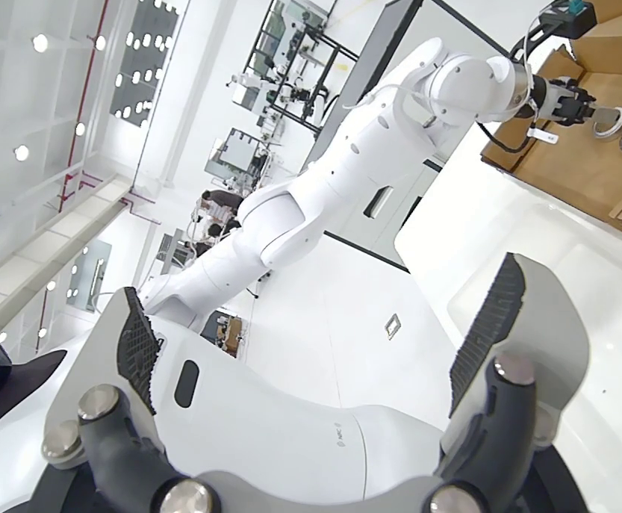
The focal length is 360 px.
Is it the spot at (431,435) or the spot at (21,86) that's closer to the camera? the spot at (431,435)
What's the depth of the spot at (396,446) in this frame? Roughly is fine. about 49cm
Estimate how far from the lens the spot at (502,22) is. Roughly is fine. about 231cm
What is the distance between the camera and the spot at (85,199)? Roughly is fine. about 585cm
